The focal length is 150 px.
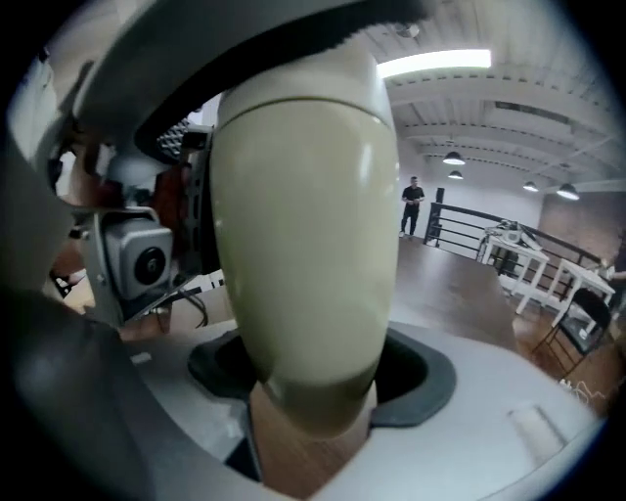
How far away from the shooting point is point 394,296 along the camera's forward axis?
1.392 feet

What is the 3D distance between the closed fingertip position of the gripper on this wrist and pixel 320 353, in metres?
0.071

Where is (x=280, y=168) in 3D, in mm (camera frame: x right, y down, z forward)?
(-11, -23, 39)

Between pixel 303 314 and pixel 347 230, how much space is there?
0.027 m

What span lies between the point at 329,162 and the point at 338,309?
4.1 centimetres

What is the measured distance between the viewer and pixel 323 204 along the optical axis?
0.136 feet

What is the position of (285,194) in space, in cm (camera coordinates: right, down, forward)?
(-0.9, -1.5, 4.0)

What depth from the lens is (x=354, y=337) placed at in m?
0.040

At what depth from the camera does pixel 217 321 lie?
321 mm

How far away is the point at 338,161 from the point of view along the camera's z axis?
40 mm

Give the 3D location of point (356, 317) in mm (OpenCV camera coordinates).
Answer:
(11, 19, 38)

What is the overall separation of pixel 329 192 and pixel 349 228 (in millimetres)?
13

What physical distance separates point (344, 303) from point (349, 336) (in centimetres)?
1.2

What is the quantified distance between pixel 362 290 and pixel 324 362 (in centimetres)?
2.8

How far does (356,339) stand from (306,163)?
55 mm

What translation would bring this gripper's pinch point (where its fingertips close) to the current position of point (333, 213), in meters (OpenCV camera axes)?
(0.012, -0.063, -0.064)

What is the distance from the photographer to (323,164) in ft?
0.129

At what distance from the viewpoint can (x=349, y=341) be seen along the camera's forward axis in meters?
0.040

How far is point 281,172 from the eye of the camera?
3.9cm

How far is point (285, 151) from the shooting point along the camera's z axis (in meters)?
0.039
